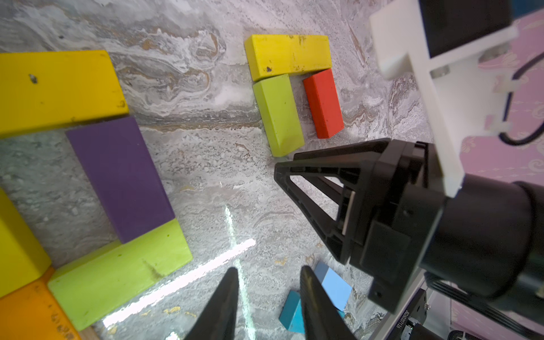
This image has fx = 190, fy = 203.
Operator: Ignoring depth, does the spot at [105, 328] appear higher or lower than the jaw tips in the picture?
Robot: lower
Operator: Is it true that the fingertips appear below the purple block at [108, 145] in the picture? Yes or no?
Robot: yes
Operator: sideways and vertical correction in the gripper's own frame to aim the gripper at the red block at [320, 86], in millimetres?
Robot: 49 millimetres to the right; 70 millimetres up
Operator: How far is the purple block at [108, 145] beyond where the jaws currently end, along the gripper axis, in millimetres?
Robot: 30 millimetres
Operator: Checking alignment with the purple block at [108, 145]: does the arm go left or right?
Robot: left
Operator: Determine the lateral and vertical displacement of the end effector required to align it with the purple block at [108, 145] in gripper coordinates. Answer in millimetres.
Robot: 83 millimetres to the left; 53 millimetres up
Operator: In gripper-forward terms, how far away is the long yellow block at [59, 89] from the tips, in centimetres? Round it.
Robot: 3 centimetres
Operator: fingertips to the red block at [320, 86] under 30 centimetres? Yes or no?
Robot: yes
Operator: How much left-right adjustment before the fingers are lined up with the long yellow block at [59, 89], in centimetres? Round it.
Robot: 10 centimetres to the left
